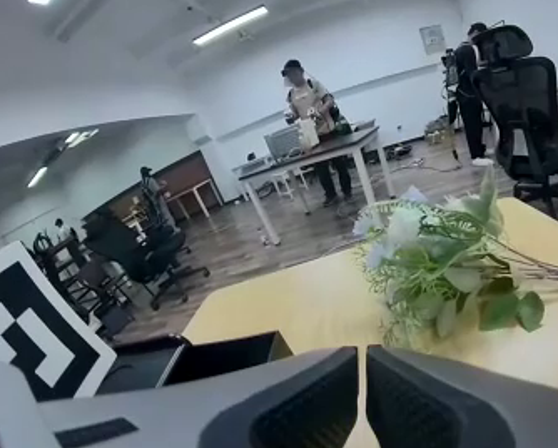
[request] How far does the camera sit from pixel (151, 350)? Give it in metres.
[reply] 0.26 metres
[request] I'm checking: pixel (411, 27) further than 2 metres from the camera? True or false?
[reply] true
[request] From the camera's point of view, is pixel (333, 2) or pixel (176, 211) farther away?
[reply] pixel (176, 211)
